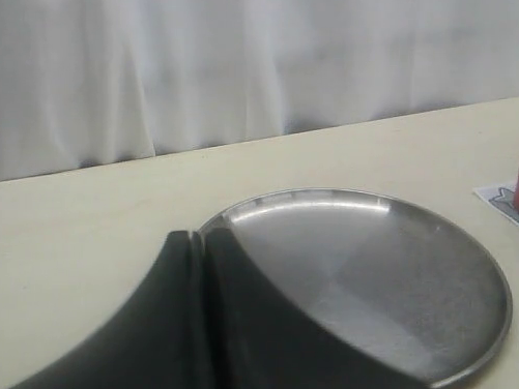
Measure the sideways offset of the round metal plate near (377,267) from the jaws. Give it in m. Answer in a sentence.
Answer: For the fingers to line up with the round metal plate, the hand should shift 0.149 metres to the right.
How deep is the round metal plate relative to the fingertips, in the gripper's pointing direction (m)? Answer in a sentence.
Answer: Counting only the direction the gripper points, the round metal plate is ahead of the jaw tips by 0.271 metres.
